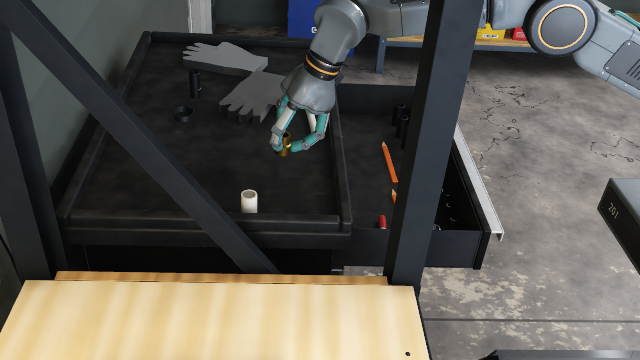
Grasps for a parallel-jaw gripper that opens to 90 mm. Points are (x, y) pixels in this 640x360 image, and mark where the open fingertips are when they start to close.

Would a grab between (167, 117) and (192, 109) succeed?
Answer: Yes

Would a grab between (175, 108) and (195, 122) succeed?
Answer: Yes

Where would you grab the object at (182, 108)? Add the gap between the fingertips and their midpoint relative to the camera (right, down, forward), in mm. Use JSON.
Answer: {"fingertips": [[166, 123], [200, 109]], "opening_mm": 87, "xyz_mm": [-288, -135, 1298]}

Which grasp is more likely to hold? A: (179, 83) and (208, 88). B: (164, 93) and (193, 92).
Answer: A

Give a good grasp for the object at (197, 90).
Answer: [[185, 85], [205, 84]]

